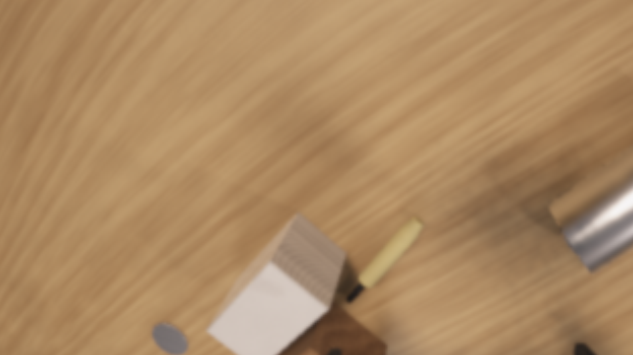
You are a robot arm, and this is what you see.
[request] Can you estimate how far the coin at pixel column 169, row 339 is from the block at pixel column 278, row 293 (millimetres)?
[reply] ~112 millimetres
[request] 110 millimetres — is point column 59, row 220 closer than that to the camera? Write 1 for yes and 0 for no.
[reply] 0
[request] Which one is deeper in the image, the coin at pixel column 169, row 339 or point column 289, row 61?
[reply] the coin at pixel column 169, row 339
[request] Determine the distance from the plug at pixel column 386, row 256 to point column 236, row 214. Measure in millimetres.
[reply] ~67 millimetres
